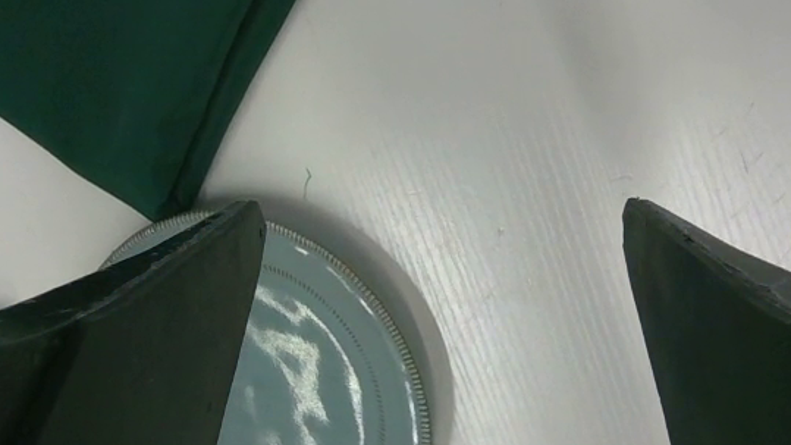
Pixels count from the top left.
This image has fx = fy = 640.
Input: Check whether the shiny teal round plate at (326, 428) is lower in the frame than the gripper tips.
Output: yes
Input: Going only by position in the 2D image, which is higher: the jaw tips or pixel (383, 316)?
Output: the jaw tips
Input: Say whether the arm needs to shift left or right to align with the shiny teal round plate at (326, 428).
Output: left
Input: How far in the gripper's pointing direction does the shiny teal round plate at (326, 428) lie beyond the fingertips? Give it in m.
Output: 0.013 m
